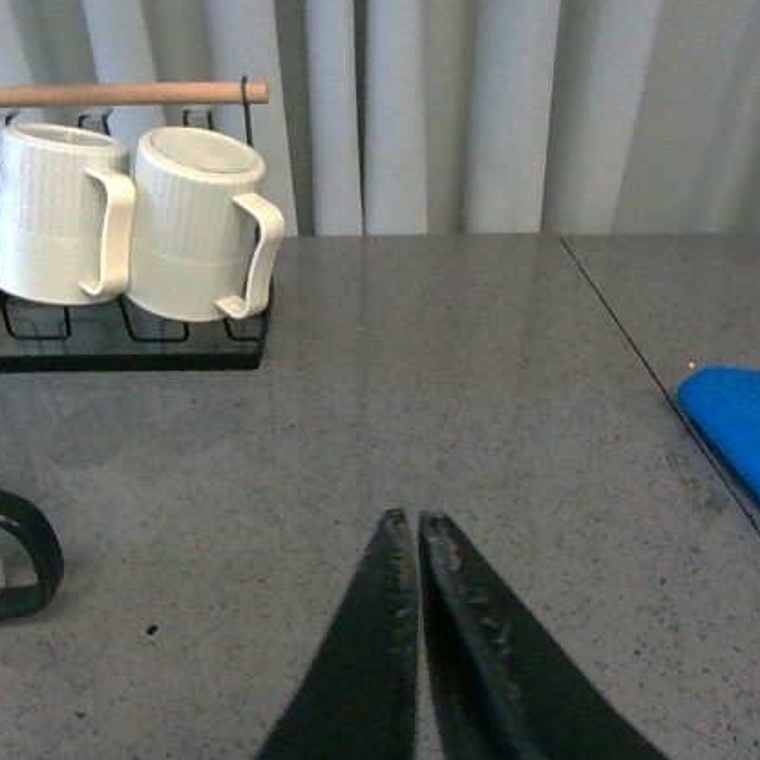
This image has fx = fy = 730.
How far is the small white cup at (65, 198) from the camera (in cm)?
46.3
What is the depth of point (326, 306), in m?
0.587
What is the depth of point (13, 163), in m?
0.423
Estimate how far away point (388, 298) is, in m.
0.595
